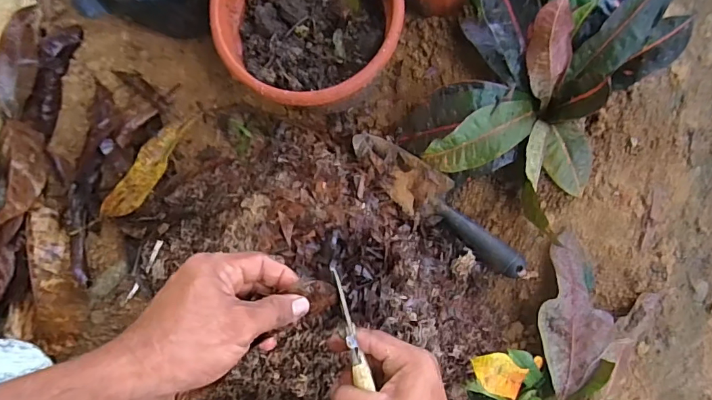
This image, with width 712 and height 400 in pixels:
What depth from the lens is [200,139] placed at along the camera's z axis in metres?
0.650

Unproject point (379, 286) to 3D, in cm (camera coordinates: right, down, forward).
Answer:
(2.7, 9.7, 52.0)

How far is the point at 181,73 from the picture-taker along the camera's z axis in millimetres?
654

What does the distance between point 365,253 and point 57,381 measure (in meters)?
0.318

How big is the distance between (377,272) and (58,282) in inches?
14.71

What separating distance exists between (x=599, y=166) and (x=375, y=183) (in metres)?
0.312

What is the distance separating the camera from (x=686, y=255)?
0.622 m

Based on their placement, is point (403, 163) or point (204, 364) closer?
point (204, 364)

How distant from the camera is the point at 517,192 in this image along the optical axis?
23.31 inches

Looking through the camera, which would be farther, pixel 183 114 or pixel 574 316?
pixel 183 114

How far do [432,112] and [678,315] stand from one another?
0.452 m

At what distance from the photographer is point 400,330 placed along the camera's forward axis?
50.8 centimetres

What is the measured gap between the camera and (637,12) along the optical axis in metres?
0.523

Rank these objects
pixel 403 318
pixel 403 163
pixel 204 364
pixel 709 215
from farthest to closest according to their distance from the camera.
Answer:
pixel 709 215, pixel 403 163, pixel 403 318, pixel 204 364

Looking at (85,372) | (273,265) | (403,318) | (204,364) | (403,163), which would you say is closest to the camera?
(85,372)

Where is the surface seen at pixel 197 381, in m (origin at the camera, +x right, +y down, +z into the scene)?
(-0.093, 0.109, 0.285)

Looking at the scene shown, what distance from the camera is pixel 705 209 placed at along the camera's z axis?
647 millimetres

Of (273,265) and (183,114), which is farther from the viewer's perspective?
(183,114)

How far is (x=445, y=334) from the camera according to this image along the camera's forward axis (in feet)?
1.745

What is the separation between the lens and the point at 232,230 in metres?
0.565

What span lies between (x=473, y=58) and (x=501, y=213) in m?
0.210

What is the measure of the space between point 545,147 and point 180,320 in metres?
0.465

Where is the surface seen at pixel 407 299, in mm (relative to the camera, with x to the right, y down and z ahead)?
(59, 112, 514)
